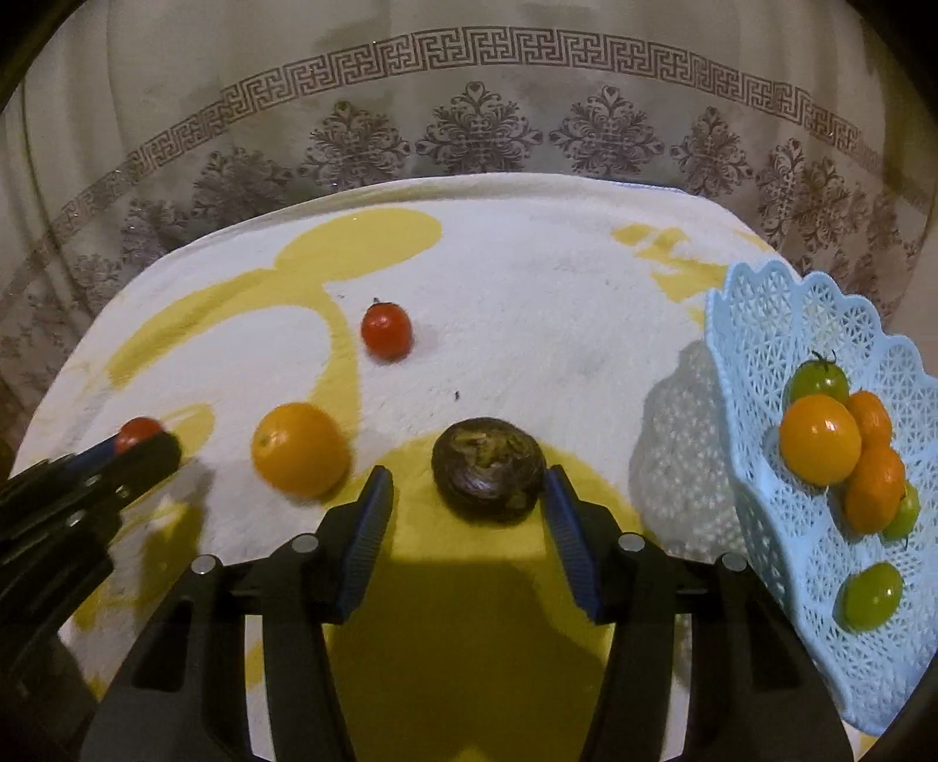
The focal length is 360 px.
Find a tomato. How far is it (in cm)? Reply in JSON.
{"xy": [386, 323], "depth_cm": 17.1}
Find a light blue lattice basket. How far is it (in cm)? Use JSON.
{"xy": [767, 321], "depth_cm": 12.5}
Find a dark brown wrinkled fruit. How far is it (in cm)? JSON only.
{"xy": [486, 464], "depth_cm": 11.6}
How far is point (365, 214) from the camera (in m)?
0.315
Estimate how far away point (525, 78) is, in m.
0.288
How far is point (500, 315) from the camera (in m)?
0.192
